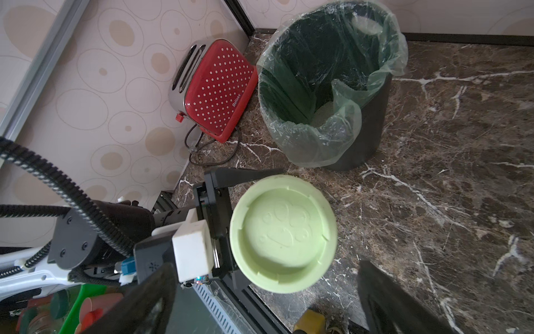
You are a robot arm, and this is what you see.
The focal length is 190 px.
### need width of the green lid at (282, 223)
(A) 14.5 centimetres
(B) 27.9 centimetres
(C) 53.6 centimetres
(D) 7.6 centimetres
D

